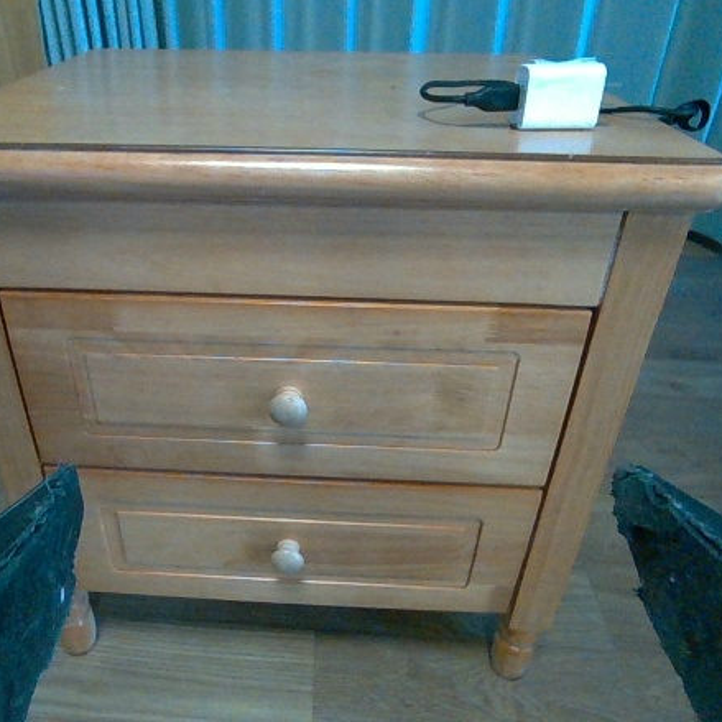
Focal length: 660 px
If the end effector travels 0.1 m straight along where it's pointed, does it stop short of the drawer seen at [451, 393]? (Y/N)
Y

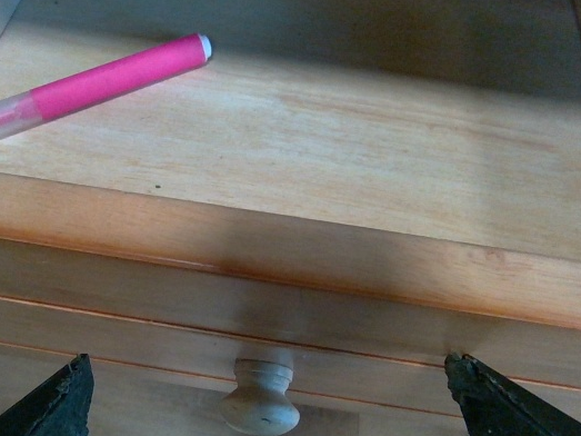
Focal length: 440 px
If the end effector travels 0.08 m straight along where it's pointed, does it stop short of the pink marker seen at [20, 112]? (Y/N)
Y

